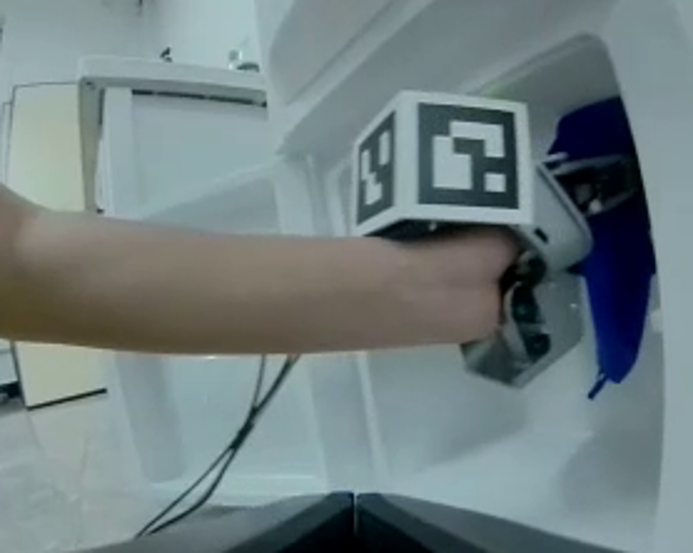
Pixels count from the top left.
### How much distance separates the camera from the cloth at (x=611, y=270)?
approximately 20.4 centimeters

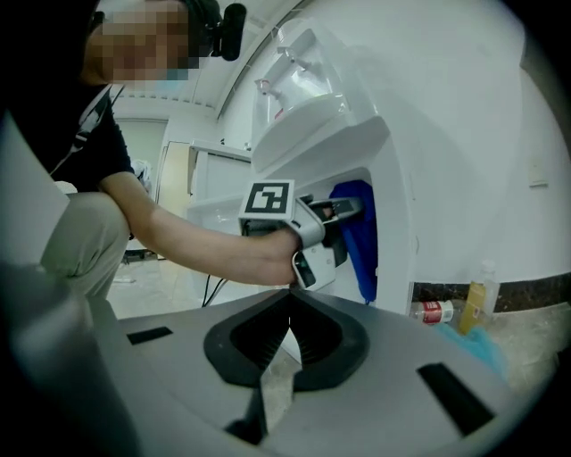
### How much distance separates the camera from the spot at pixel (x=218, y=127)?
approximately 221.9 centimeters

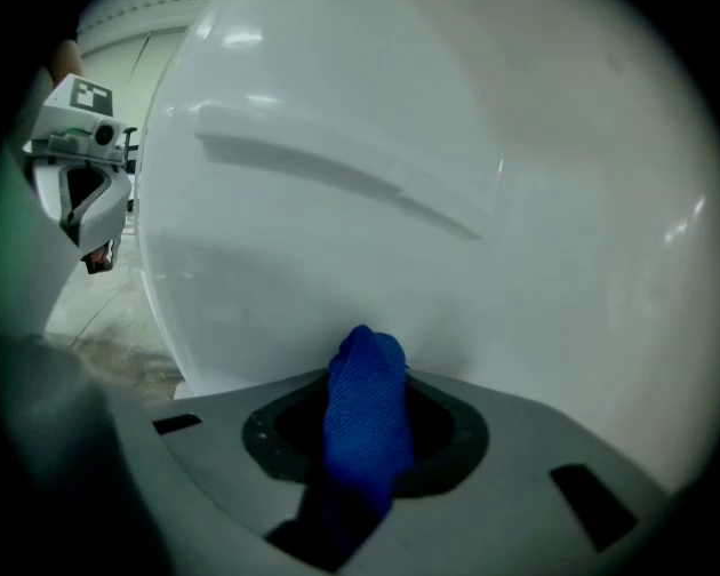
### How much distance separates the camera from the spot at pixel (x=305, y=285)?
approximately 6.6 centimeters

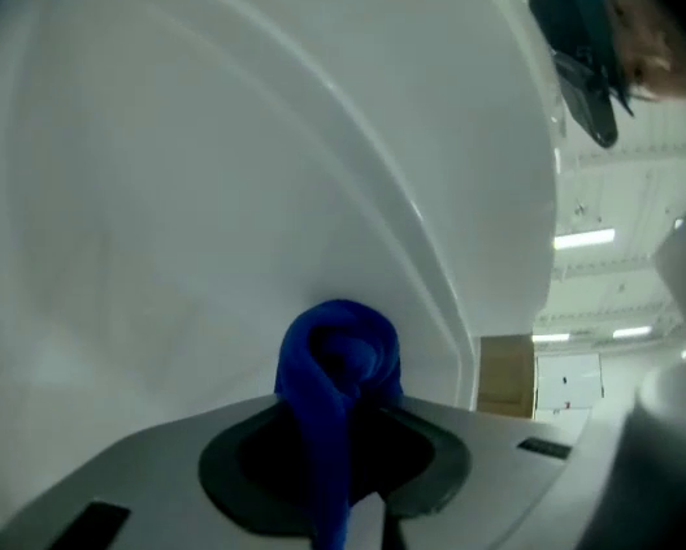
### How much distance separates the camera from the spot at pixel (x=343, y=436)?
approximately 7.1 centimeters

